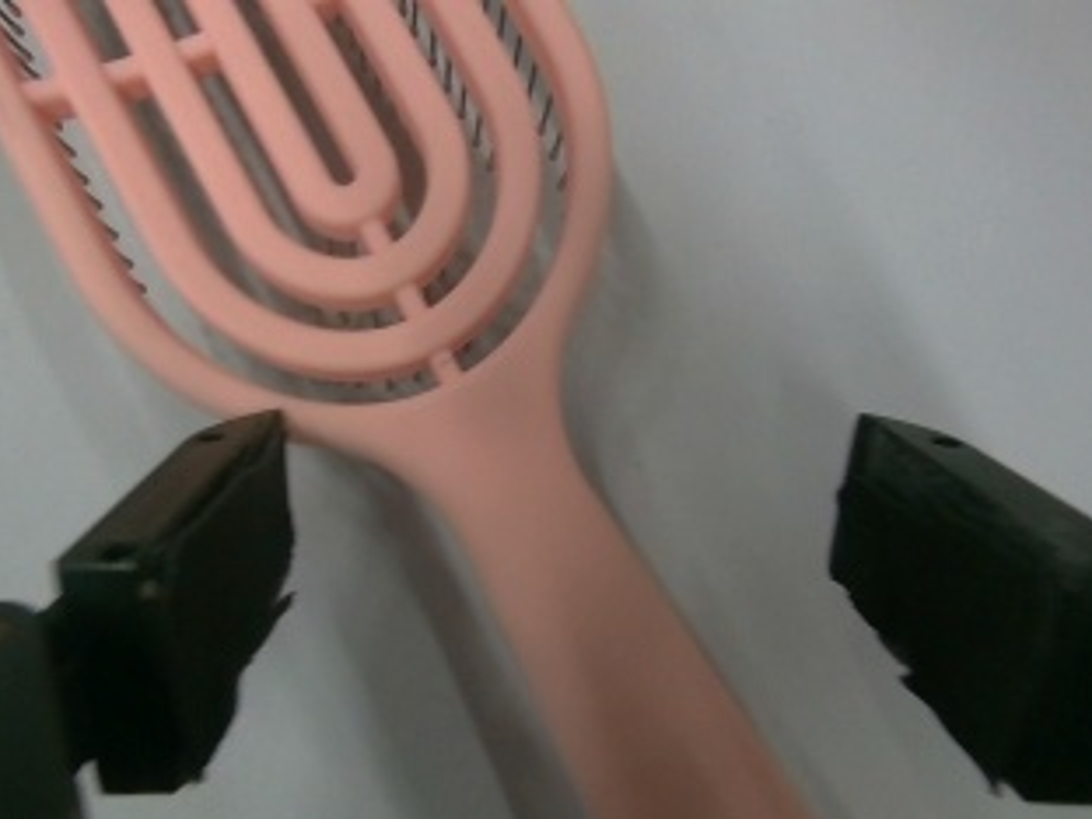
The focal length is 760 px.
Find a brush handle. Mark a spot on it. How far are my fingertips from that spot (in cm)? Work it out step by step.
Where the fingertips would meet: at (545, 477), depth ≈ 11.2 cm
Brush handle: at (670, 761), depth ≈ 9.7 cm
Ahead = object depth − fingertip depth = 9.7 − 11.2 = -1.5 cm
Right of the fingertips ≈ 1.5 cm
Down from the fingertips ≈ 3.6 cm
Total distance = √(ahead² + right² + down²) = √((-1.5)² + 1.5² + 3.6²) = 4.2 cm
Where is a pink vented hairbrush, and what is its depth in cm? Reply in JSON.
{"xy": [341, 148], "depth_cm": 10.3}
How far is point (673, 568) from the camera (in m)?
0.13
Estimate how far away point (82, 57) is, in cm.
9.7
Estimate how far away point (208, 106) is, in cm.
10.0
